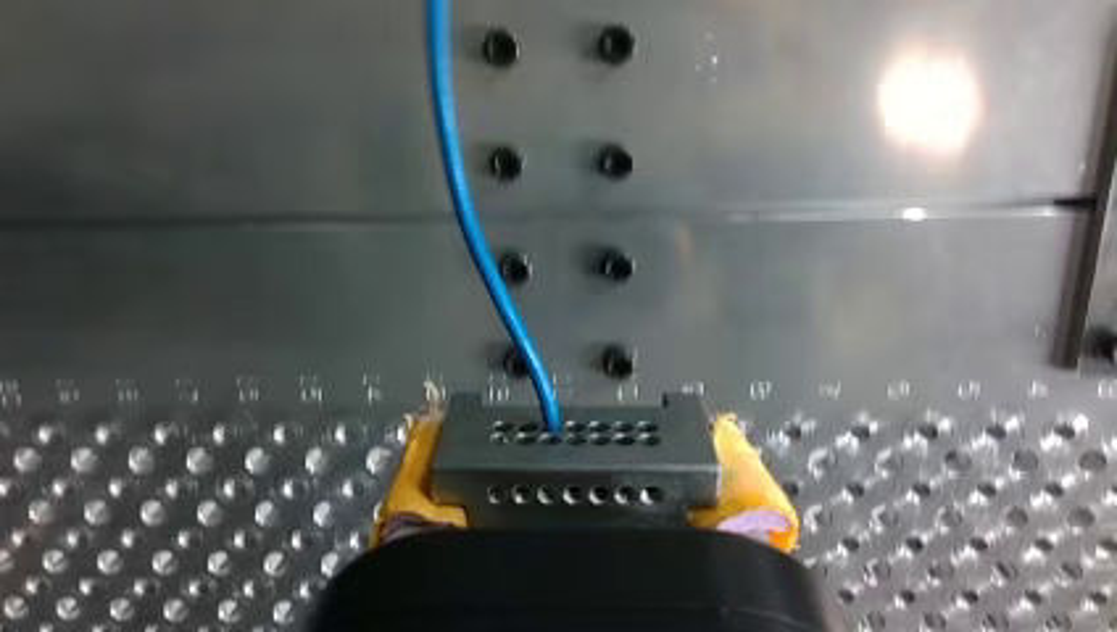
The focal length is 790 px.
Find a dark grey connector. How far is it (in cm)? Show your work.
Pixel: (575, 448)
Opposite edges: (433, 459), (715, 459)
Size in pixels = 715 - 433 = 282 px
True size ≈ 4.0 cm
Distance from the camera = focal length * true size / size in pixels = 790 * 4.0 / 282 = 11.2 cm
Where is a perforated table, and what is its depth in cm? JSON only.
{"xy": [198, 527], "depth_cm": 27.0}
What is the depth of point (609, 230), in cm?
22.7
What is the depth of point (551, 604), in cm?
7.6
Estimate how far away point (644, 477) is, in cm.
11.2
